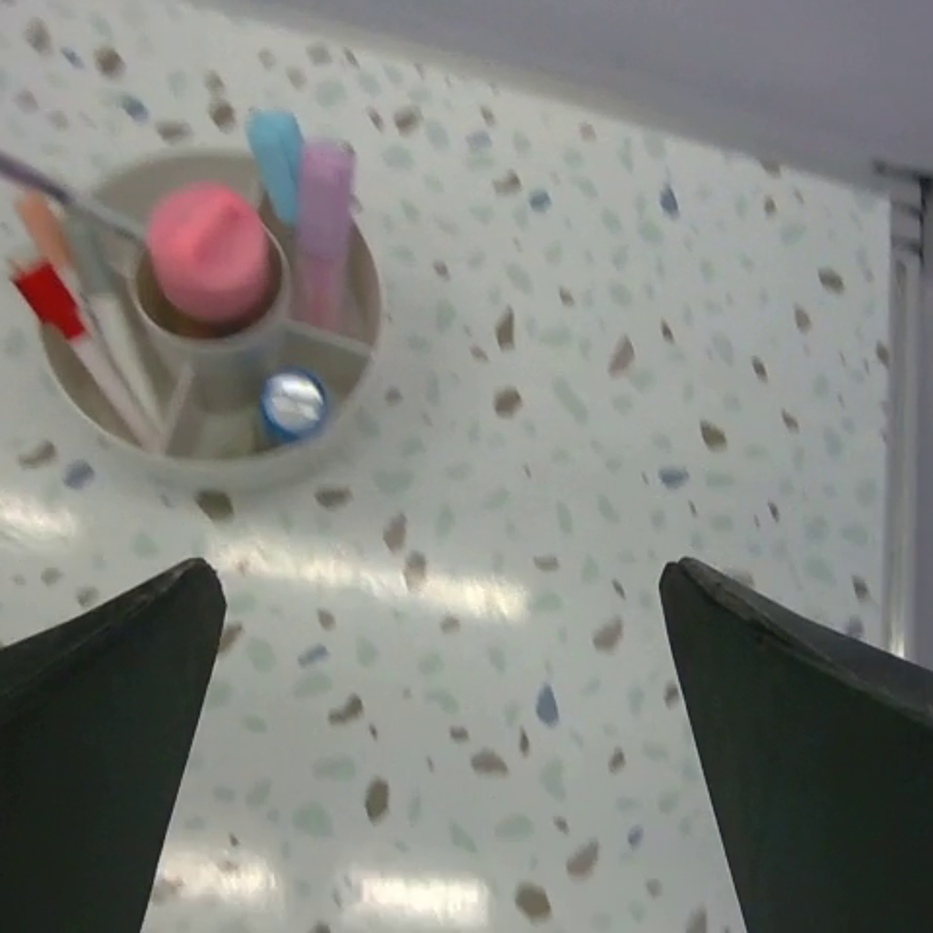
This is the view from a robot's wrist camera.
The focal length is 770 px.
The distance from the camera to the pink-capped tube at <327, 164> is 318 millimeters.
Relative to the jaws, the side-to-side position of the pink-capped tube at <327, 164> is 48 millimeters left.
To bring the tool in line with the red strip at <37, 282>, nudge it left.
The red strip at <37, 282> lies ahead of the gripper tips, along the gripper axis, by 176 millimeters.
